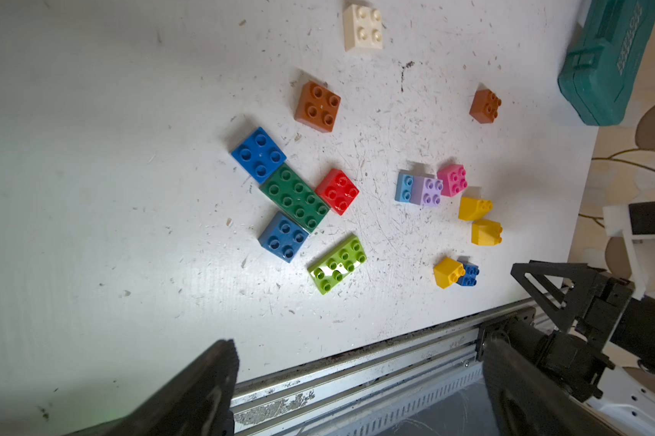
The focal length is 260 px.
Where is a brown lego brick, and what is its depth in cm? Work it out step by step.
Location: (319, 102)
Opposite edges: (298, 101), (336, 112)
Size in the image = √((336 − 298)² + (112 − 101)²) = 40 px
Real size ≈ 3.4 cm
Depth = focal length × real size ÷ size in the image = 260 × 3.4 ÷ 40 = 22.1 cm
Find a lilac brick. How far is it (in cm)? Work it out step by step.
Location: (427, 185)
Opposite edges: (412, 189), (441, 193)
Size in the image = √((441 − 412)² + (193 − 189)²) = 29 px
Real size ≈ 3.5 cm
Depth = focal length × real size ÷ size in the image = 260 × 3.5 ÷ 29 = 31.4 cm
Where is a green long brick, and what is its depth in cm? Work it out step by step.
Location: (286, 189)
Opposite edges: (284, 211), (308, 186)
Size in the image = √((308 − 284)² + (211 − 186)²) = 35 px
Real size ≈ 3.2 cm
Depth = focal length × real size ÷ size in the image = 260 × 3.2 ÷ 35 = 23.8 cm
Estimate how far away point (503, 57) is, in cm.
37.1
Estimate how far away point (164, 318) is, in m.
0.211
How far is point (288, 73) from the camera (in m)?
0.227
